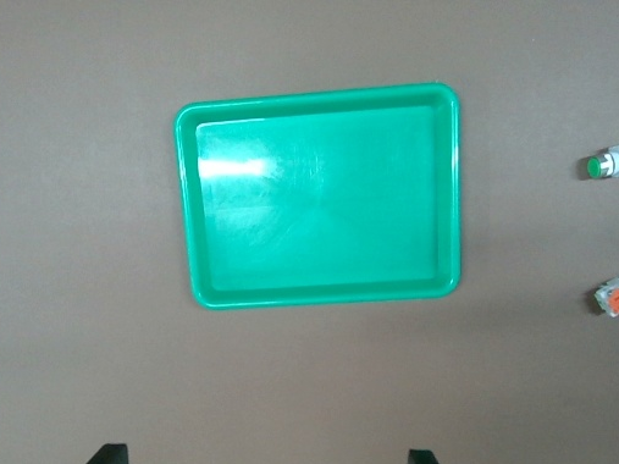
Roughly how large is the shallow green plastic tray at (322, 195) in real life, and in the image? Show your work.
True size ≈ 33.7 cm
Edges: (183, 210), (458, 188)
Apparent size = sqrt((458 - 183)^2 + (210 - 188)^2) = 276 px
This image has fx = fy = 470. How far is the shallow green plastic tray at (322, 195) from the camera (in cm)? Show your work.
Distance from the camera = focal length * true size / apparent size = 470 * 33.7 / 276 = 57.4 cm
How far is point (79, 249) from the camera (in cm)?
62.2
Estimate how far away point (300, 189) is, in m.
0.593
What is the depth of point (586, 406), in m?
0.641
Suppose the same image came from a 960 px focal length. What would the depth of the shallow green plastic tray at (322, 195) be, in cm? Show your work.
Distance from the camera = focal length * true size / apparent size = 960 * 33.7 / 276 = 117.2 cm
